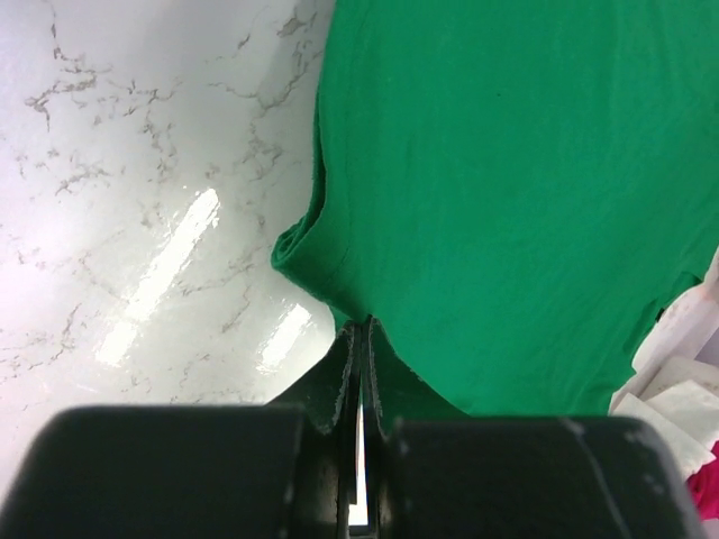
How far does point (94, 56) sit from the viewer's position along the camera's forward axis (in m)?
0.15

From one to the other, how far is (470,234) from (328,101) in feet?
0.46

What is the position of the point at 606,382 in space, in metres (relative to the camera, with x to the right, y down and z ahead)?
(0.297, 0.137, 0.539)

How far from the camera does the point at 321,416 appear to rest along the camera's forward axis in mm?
70

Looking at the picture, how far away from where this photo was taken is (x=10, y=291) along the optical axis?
17.1cm

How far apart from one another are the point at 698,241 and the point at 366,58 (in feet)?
1.62

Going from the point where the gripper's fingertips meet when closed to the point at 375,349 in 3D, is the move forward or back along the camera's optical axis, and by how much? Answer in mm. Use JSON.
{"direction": "back", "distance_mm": 42}

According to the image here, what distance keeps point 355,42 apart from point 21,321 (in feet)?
0.61

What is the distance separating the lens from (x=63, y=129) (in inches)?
6.22

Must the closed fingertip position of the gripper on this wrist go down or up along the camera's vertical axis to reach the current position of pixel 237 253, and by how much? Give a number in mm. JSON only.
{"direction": "up", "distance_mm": 28}

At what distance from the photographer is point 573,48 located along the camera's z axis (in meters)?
0.27

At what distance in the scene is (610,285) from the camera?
1.460ft

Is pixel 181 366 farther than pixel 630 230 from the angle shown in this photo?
No

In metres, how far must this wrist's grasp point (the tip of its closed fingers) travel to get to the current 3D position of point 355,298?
0.11

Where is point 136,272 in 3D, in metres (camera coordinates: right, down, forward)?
(-0.102, 0.000, 0.194)

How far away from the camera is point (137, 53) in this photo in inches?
6.29

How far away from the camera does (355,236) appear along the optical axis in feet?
0.80

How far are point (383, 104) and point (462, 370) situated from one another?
23.3 centimetres

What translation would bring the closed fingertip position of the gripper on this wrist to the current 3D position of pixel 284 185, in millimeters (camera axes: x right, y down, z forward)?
(-38, -60, 65)

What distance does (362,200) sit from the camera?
0.24 meters

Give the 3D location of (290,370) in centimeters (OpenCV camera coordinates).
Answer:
(-4.6, 6.0, 26.8)

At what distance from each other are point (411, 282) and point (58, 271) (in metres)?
0.19

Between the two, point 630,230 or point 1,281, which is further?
point 630,230

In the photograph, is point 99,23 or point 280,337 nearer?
point 99,23

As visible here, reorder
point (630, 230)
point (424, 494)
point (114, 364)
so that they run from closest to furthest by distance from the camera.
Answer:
point (424, 494), point (114, 364), point (630, 230)

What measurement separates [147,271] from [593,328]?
43.8 centimetres

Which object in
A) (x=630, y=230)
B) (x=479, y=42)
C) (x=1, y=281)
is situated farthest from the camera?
(x=630, y=230)
